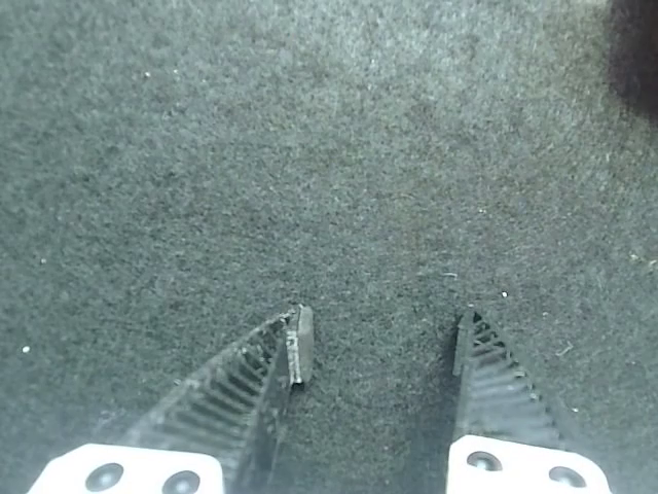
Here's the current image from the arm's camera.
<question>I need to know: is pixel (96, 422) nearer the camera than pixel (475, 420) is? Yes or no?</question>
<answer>no</answer>
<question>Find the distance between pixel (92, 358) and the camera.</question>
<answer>roughly 120mm</answer>
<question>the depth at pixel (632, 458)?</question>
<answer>roughly 123mm</answer>
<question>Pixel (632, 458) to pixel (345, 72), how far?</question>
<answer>roughly 125mm</answer>
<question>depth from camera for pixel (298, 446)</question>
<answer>roughly 117mm</answer>
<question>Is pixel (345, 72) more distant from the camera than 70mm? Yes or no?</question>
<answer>yes</answer>
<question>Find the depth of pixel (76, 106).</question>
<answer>roughly 112mm</answer>
